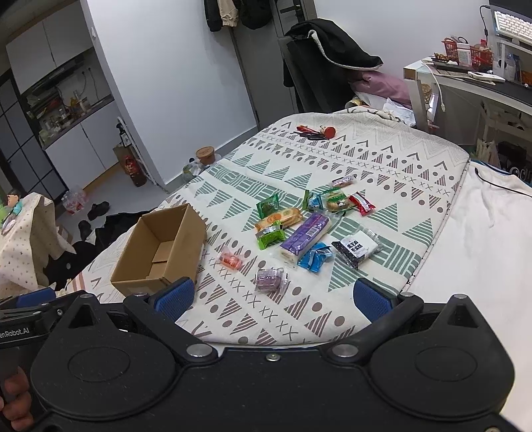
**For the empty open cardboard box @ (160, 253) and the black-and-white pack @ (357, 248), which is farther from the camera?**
The empty open cardboard box is more distant.

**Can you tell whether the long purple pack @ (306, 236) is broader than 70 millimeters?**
no

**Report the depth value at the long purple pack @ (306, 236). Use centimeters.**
Close to 46.3 centimeters.

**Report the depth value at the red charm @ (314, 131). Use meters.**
It's roughly 0.811 meters from the lens.

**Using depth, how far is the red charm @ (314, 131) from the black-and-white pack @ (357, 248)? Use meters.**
0.526 meters or so.

